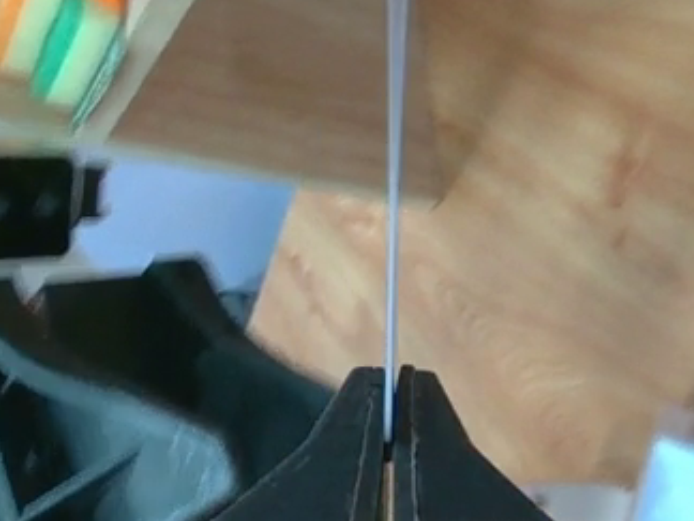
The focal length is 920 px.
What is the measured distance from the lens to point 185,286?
327mm

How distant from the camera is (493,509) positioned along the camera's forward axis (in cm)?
8.6

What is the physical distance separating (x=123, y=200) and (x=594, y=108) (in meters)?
0.42

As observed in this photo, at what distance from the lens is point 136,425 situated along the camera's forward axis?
0.24 m

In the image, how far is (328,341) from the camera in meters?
0.66

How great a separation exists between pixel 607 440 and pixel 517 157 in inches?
6.38

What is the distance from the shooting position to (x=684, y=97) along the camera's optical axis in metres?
0.39

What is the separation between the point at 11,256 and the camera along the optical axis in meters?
0.33

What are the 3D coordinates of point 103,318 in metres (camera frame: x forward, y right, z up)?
(0.314, -0.082, -0.020)

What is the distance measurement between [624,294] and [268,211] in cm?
43.0

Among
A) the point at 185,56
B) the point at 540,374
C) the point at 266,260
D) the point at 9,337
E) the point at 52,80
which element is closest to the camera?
the point at 9,337

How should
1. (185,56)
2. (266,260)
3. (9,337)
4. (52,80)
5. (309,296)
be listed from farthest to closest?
(266,260) > (309,296) > (185,56) > (52,80) > (9,337)

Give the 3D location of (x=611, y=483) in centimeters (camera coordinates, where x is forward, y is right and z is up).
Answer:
(40.3, 11.9, -10.0)

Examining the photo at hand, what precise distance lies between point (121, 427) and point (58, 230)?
112 mm

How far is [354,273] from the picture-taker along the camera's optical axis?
24.91 inches

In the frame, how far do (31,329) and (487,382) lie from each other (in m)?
0.28

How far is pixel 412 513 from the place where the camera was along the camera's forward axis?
0.280 ft

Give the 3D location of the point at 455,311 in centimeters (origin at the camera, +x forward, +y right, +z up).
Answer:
(52.6, 6.3, -3.0)

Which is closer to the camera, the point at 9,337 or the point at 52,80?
the point at 9,337

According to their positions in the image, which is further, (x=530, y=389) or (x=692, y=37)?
(x=530, y=389)

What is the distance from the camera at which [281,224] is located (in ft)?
2.66

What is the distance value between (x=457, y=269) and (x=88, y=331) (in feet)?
0.88

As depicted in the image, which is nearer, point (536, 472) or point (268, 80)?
point (536, 472)
